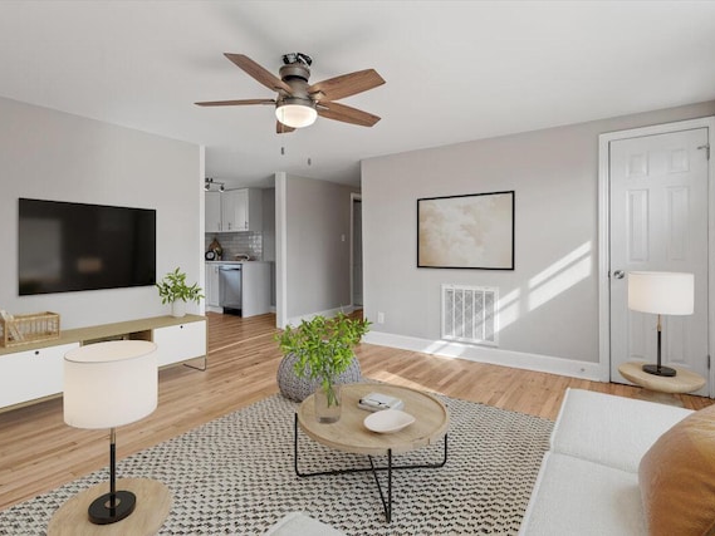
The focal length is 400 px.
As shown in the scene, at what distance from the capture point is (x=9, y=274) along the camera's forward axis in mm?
3027

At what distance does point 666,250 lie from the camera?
11.1ft

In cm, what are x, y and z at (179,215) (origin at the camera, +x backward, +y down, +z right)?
(-417, -56, -189)

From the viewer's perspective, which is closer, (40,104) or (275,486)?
(275,486)

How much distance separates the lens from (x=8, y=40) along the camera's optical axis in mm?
2189

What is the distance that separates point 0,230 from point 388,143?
3546 mm

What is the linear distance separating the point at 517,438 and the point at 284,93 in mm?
2550

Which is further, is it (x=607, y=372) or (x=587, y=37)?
(x=607, y=372)

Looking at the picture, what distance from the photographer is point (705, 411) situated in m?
1.28

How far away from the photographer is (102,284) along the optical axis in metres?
3.57

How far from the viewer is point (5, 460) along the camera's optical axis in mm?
2291

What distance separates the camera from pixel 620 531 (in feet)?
3.56

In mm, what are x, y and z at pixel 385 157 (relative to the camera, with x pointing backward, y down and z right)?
(-4969, -1376, 340)

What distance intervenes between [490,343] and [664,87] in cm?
265

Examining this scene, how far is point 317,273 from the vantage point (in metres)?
6.54

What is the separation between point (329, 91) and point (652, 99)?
268cm

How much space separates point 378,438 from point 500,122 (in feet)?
10.1

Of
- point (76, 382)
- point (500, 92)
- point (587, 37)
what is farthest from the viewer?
point (500, 92)

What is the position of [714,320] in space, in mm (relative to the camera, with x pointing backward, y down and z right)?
(-3229, 420, 2834)

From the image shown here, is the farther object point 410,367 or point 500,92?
point 410,367

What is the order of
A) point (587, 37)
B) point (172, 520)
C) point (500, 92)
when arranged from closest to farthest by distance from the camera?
point (172, 520), point (587, 37), point (500, 92)

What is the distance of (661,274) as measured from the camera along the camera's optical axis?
241 centimetres

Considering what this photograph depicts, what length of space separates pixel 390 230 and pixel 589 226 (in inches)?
84.6
